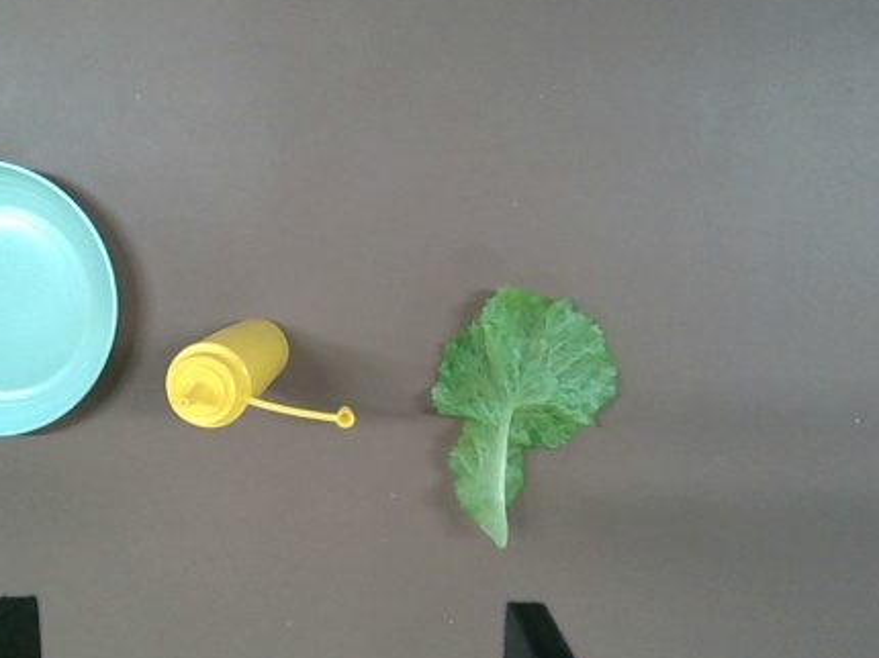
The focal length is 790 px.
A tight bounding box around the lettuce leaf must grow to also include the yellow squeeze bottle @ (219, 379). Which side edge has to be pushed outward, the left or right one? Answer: Left.
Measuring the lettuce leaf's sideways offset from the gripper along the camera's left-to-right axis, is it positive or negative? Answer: Positive.
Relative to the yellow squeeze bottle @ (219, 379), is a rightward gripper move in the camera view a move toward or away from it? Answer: Away from.
